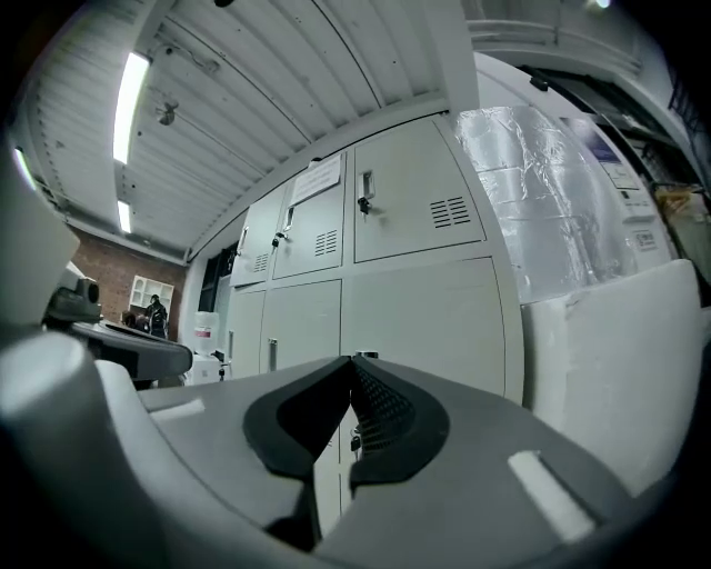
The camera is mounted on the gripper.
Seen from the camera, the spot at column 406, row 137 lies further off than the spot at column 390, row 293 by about 8 centimeters.
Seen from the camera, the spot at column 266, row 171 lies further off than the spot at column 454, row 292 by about 136 centimeters.
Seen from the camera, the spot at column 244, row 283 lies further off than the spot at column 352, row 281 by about 21 centimeters.
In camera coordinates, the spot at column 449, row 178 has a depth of 30 centimeters.
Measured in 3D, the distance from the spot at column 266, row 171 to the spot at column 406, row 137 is 191 centimeters.
